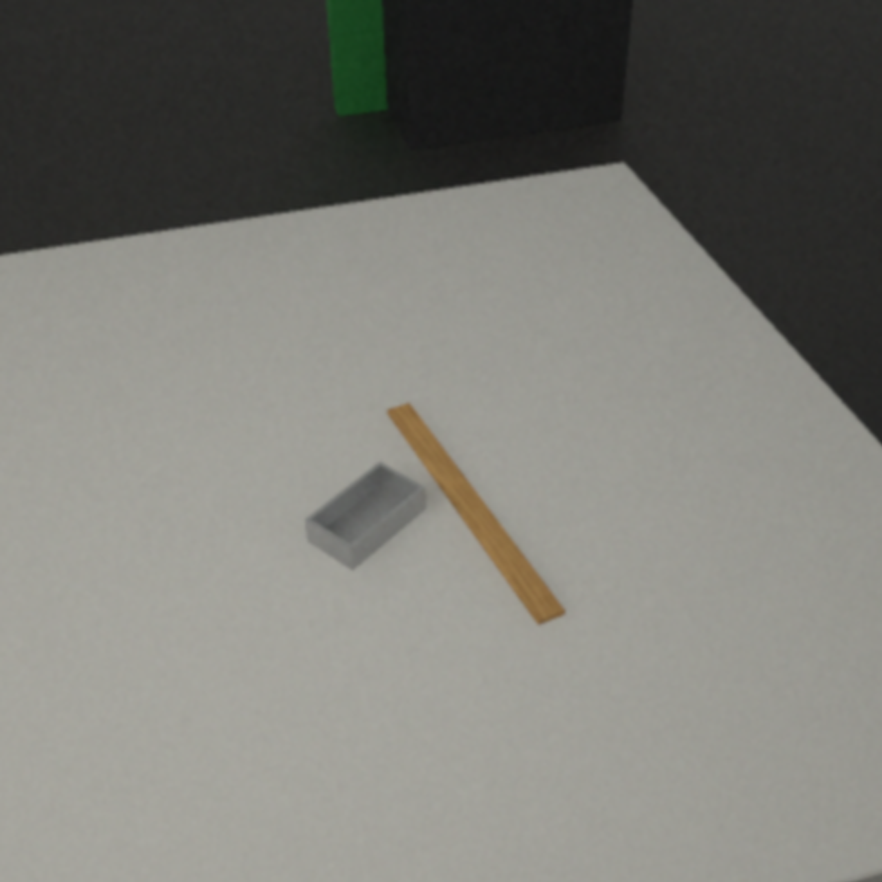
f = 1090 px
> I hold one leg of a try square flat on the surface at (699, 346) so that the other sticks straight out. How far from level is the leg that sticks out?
About 90°
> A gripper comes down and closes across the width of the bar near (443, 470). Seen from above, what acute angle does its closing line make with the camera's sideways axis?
About 25°
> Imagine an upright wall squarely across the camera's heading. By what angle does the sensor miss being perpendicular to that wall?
About 49°
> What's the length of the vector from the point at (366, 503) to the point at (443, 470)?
About 3.1 in
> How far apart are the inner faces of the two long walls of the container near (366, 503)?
About 1.8 in
